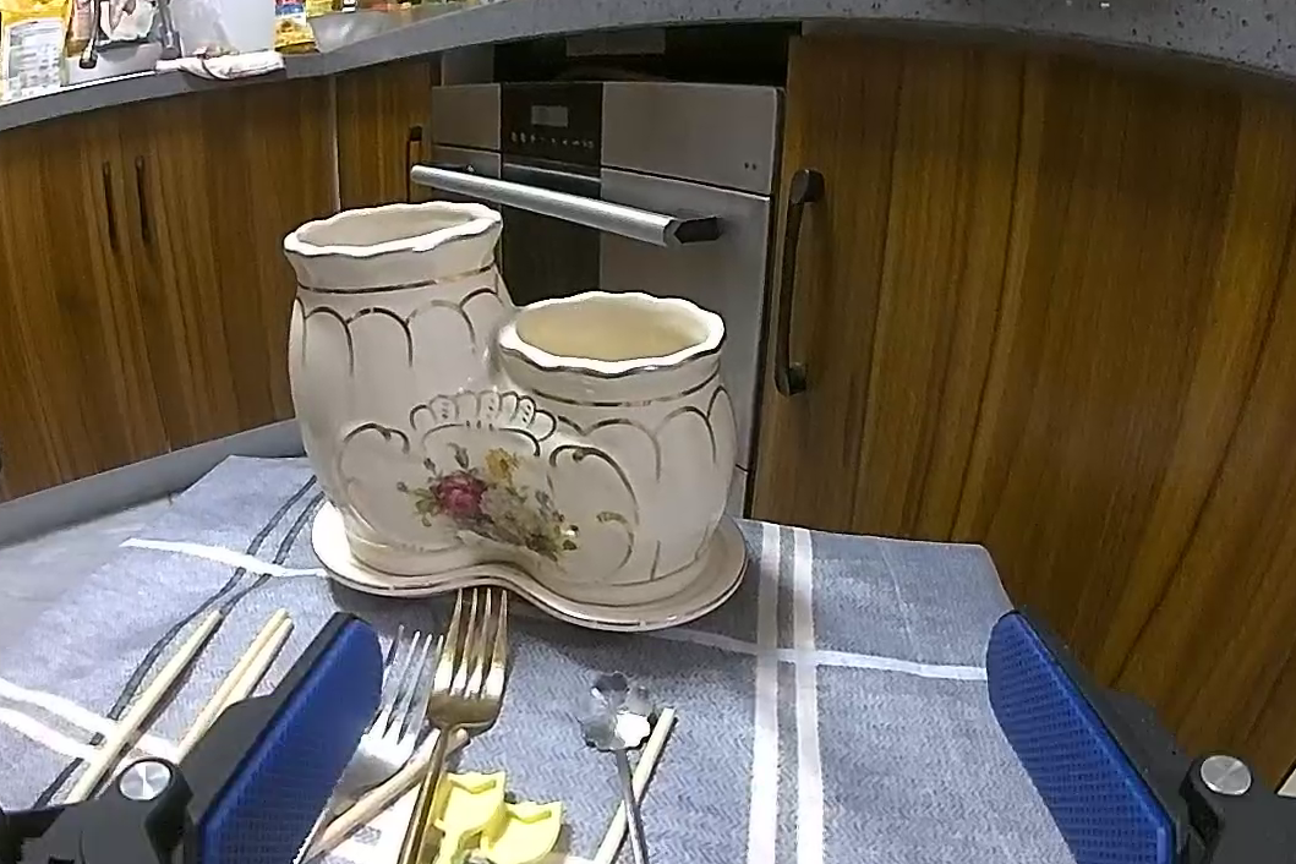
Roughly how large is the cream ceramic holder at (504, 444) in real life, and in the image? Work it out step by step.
Real size ≈ 14.6 cm
Opposite edges: (496, 211), (528, 598)
Size in the image = √((528 - 496)² + (598 - 211)²) = 388 px
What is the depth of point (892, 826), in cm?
20.6
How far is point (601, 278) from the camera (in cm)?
67.1
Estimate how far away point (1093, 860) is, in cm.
6.9
